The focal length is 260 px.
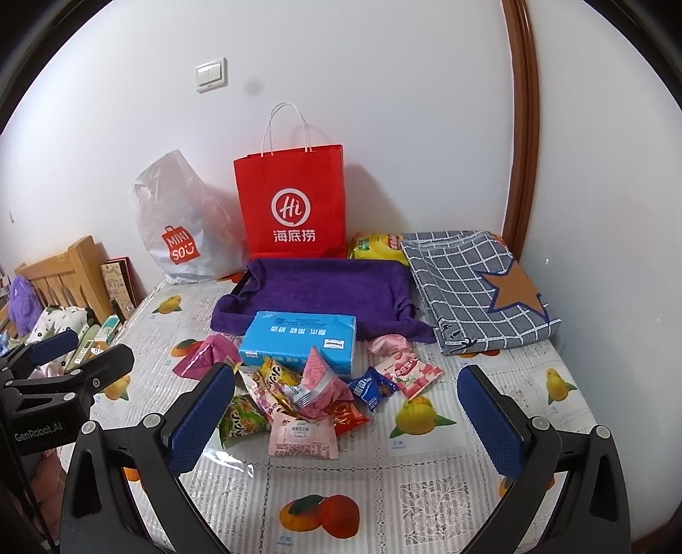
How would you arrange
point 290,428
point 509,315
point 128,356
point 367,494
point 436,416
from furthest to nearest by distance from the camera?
1. point 509,315
2. point 436,416
3. point 290,428
4. point 367,494
5. point 128,356

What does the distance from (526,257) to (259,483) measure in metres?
0.778

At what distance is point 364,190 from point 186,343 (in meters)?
0.527

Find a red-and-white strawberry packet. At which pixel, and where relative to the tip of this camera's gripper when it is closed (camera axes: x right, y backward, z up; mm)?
(409, 371), offset (85, -209, -74)

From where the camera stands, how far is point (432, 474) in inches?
9.11

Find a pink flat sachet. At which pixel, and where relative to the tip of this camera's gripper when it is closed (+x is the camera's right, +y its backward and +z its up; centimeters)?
(304,436), offset (-4.8, -12.9, -12.6)

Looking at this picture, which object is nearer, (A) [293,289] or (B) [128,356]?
(B) [128,356]

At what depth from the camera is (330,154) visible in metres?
0.451

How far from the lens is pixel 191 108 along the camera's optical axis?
47.7cm

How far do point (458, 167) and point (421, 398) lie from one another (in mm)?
558

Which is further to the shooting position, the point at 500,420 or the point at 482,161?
the point at 482,161

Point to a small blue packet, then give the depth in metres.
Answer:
(369, 388), 0.312 metres

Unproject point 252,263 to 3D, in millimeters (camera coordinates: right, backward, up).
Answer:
(-212, -566, 60)

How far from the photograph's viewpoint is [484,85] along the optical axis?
444mm

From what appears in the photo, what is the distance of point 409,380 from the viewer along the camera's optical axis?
12.86 inches

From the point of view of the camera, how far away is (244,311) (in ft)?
1.572

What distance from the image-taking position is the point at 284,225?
547 millimetres

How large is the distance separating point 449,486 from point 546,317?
0.348 meters

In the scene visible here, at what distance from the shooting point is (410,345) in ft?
1.230

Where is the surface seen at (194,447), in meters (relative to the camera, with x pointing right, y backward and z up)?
(-0.052, -0.067, -0.054)
